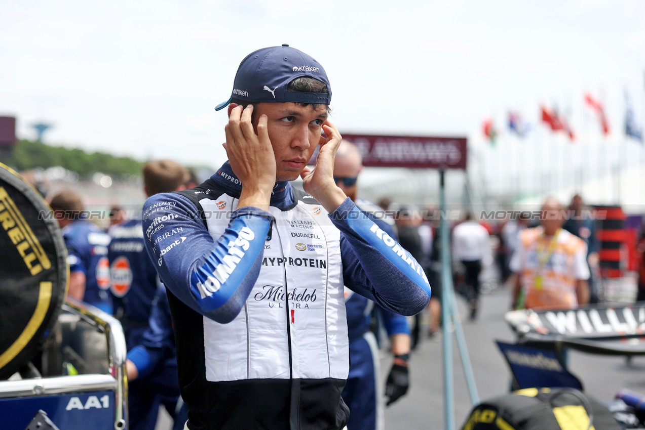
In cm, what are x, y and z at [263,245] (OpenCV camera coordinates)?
(-14, 7, 139)

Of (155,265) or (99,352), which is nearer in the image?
(155,265)

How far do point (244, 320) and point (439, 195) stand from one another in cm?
301

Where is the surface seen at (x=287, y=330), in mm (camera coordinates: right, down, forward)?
(-91, 294, 1484)

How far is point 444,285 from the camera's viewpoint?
13.8 ft

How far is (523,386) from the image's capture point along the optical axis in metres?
3.54

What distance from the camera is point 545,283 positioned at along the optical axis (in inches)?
205

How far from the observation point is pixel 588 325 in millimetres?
3547

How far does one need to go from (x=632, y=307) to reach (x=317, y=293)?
292cm

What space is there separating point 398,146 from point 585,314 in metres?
1.59

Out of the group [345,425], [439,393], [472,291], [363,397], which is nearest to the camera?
[345,425]

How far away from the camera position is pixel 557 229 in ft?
17.4

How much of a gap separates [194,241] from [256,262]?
0.54ft

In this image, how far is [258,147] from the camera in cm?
143

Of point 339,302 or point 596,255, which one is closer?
point 339,302

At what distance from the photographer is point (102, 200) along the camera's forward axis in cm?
4006

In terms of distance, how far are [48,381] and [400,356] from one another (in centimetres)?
173

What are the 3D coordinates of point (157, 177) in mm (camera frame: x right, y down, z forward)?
(-1038, -238, 3662)

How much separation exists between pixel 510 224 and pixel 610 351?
42.4ft

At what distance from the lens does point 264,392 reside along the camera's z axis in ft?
4.72

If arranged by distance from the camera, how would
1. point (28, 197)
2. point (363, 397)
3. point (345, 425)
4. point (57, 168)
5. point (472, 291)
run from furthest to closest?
point (57, 168) → point (472, 291) → point (363, 397) → point (28, 197) → point (345, 425)

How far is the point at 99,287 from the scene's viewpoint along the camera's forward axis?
5.35 metres

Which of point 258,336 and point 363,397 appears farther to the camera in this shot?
point 363,397
